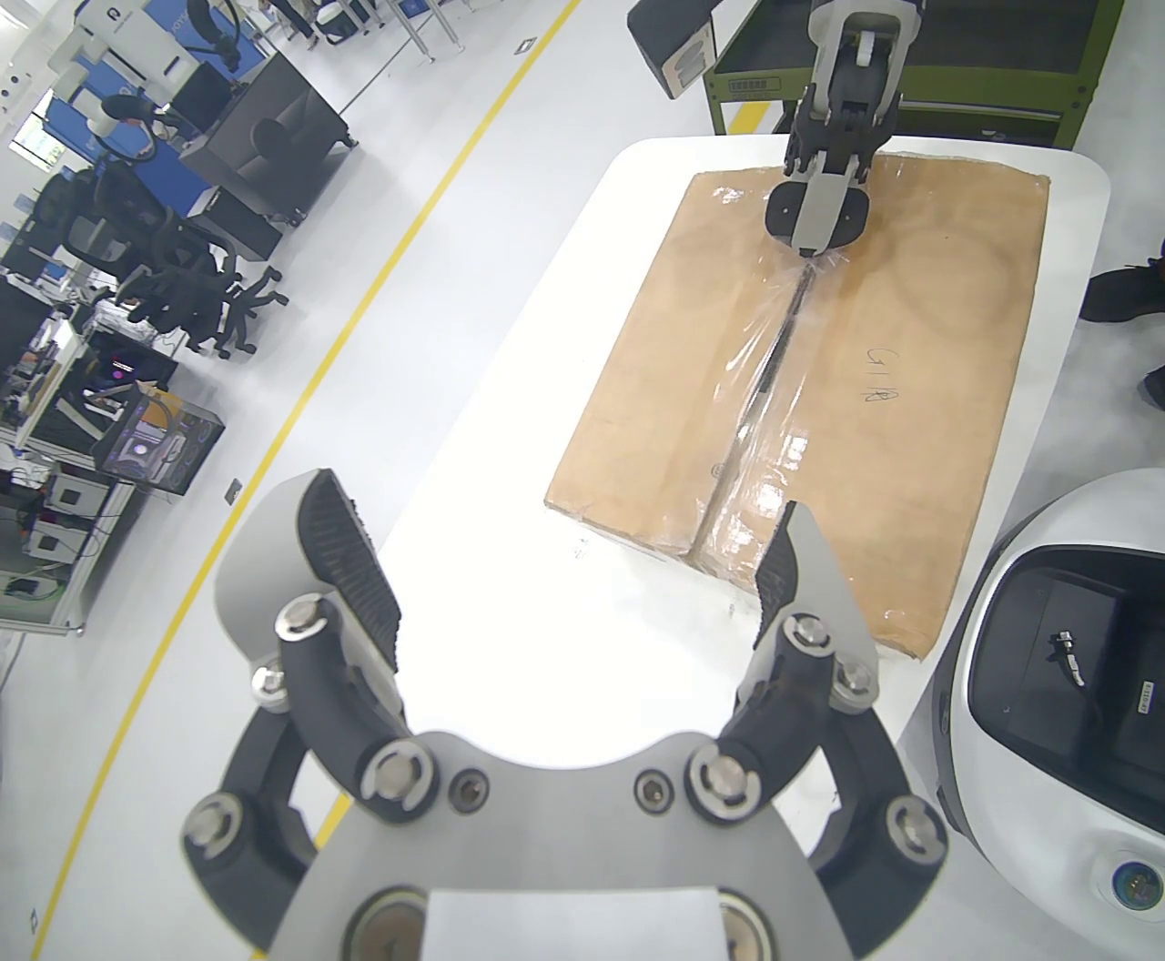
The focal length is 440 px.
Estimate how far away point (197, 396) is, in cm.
281.2
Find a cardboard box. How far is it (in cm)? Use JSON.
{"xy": [879, 419], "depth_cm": 23.8}
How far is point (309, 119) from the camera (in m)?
2.685
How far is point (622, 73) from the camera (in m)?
1.854
